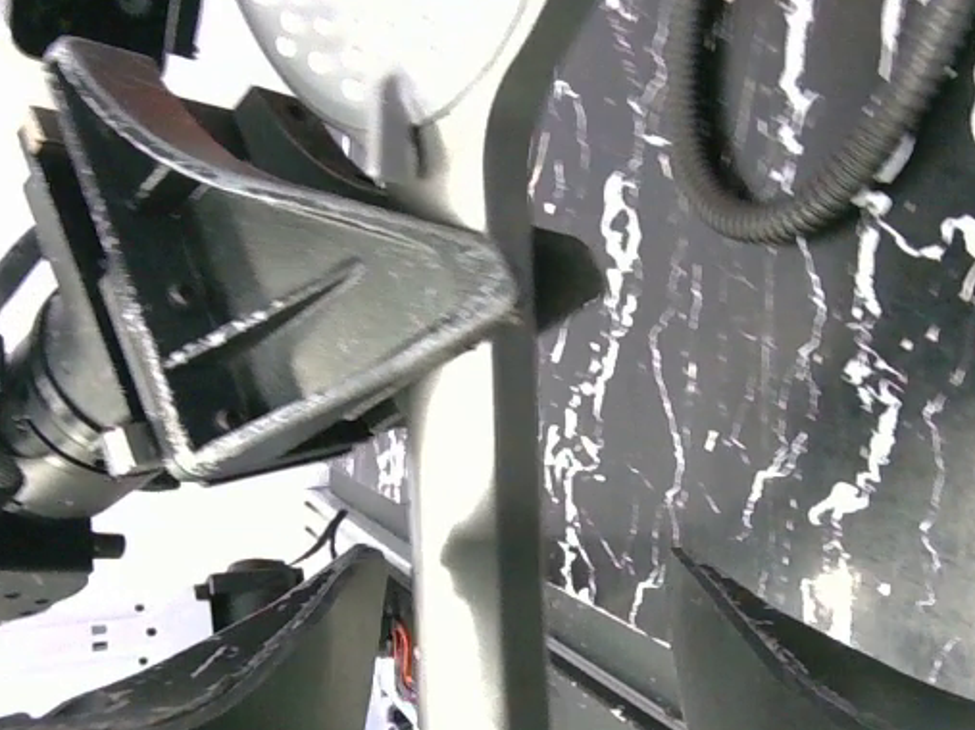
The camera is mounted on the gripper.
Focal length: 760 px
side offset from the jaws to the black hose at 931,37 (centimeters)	right: 11.3
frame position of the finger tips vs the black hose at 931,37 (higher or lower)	lower
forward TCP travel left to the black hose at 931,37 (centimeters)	13.4
